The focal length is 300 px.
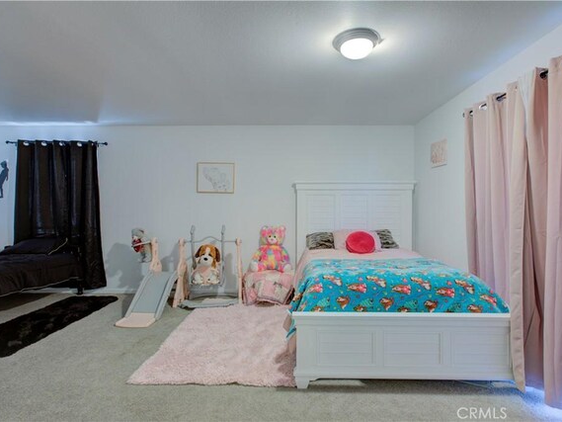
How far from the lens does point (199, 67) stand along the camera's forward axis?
226cm

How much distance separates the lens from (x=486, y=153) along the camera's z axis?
219cm

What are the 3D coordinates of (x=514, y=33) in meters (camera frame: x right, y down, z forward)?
(1.40, -1.06, 1.75)

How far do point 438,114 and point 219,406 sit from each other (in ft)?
10.9

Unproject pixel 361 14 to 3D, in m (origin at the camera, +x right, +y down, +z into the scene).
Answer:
(0.43, -1.04, 1.58)

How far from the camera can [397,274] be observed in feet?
6.57

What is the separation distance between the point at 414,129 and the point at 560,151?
2470 mm

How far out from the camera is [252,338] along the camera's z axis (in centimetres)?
250

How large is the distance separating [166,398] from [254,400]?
506 mm

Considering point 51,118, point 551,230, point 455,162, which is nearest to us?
point 551,230

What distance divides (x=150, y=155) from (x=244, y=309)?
7.69ft

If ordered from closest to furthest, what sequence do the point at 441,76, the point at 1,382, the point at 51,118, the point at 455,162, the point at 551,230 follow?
the point at 551,230 < the point at 1,382 < the point at 441,76 < the point at 455,162 < the point at 51,118

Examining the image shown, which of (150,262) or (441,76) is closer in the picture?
(441,76)

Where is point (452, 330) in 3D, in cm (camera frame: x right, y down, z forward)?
(103, 72, 177)

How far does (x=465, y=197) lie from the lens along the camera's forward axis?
7.88 feet

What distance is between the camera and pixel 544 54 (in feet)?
5.91

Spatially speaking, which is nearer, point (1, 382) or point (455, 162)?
point (1, 382)

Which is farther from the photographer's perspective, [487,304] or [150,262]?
[150,262]

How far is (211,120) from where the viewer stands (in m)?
3.67

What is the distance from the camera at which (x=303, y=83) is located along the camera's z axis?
99.5 inches

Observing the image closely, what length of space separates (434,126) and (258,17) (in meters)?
2.47

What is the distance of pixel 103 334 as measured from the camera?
8.64 ft

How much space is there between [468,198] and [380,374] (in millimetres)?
1532
